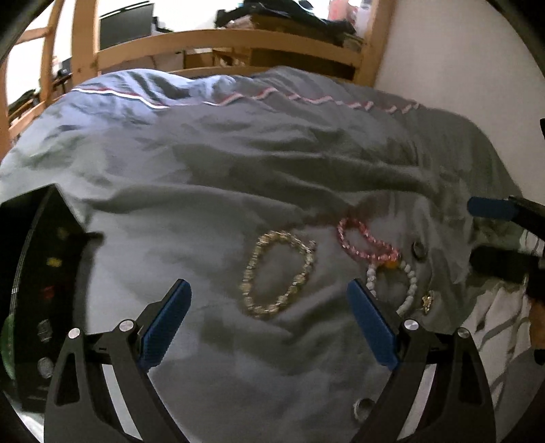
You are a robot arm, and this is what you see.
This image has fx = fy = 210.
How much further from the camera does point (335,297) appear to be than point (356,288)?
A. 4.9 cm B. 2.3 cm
A
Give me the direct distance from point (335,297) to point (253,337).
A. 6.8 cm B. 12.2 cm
A
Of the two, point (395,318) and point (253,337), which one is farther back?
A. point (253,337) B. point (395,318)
A
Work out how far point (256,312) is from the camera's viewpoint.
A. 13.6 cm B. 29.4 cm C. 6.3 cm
A
